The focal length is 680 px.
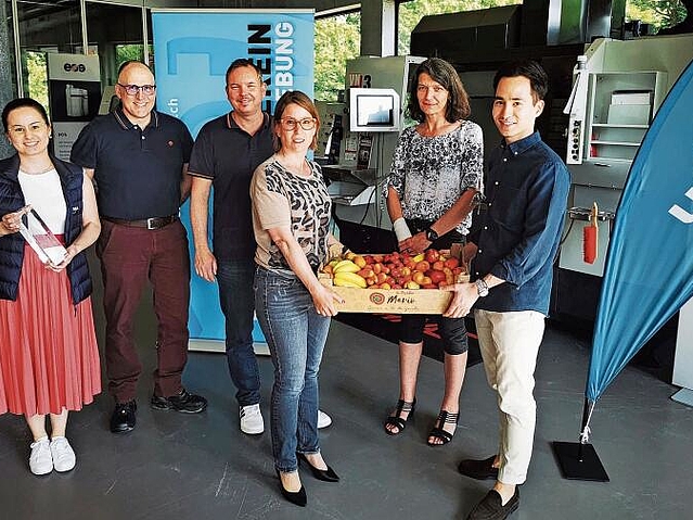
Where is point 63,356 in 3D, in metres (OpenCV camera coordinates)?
(-1.17, 0.40, 2.79)

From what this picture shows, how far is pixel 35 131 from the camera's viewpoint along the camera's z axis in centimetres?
261

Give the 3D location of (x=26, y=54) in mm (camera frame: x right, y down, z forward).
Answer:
(-4591, -2941, 9739)

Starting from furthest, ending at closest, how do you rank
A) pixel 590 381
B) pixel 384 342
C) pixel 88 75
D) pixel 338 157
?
pixel 88 75, pixel 338 157, pixel 384 342, pixel 590 381

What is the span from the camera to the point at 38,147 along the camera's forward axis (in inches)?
104

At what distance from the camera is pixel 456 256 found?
281cm

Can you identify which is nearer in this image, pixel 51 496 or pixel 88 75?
pixel 51 496

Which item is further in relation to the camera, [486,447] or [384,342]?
[384,342]

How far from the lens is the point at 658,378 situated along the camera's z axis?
3.97 m

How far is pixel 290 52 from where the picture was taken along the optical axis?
394 cm

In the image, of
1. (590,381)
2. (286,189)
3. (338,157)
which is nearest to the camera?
(286,189)

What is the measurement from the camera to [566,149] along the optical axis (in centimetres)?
450

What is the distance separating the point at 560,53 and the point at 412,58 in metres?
1.66

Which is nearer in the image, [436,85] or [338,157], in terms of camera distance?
[436,85]

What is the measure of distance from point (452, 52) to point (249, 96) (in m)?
3.50

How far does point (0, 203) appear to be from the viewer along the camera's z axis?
8.66ft

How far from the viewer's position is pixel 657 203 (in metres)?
2.60

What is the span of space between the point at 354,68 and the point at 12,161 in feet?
14.4

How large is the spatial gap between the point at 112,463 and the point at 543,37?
163 inches

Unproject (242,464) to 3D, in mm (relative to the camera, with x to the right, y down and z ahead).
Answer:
(-456, 893, 2974)

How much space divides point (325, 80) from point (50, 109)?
3.81 m

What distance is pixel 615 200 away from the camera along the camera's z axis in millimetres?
4283

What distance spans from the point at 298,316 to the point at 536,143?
1038 millimetres
